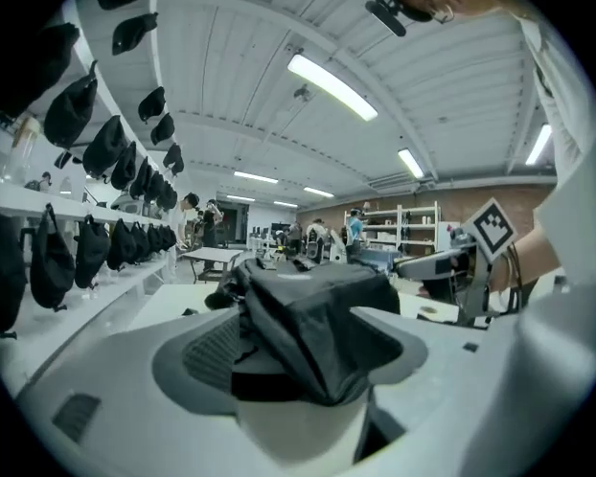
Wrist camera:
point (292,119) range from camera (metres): 1.98
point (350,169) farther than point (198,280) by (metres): 1.92
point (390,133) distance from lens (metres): 1.98
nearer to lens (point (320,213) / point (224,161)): point (224,161)
